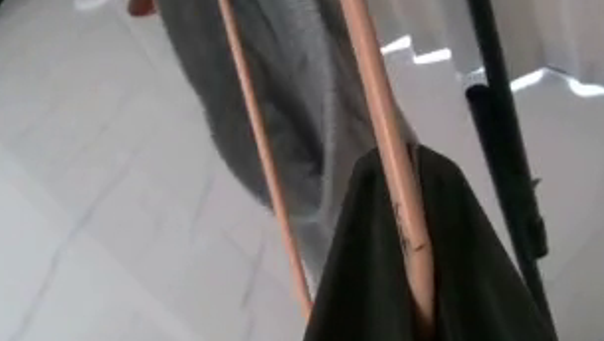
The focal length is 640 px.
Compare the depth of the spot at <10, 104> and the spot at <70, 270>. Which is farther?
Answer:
the spot at <10, 104>
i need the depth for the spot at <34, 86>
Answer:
approximately 2.94 m
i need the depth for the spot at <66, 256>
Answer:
approximately 2.00 m
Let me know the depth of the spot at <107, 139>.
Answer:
approximately 2.35 m
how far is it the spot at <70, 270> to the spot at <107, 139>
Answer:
approximately 0.58 m
